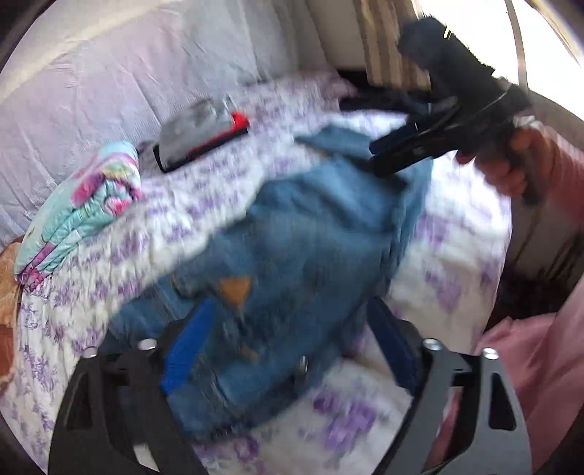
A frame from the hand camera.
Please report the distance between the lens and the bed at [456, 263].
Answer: 0.175 m
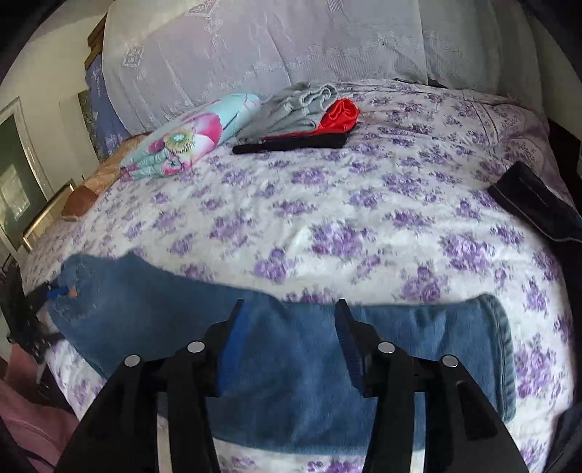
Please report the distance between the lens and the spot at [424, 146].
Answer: 0.395 m
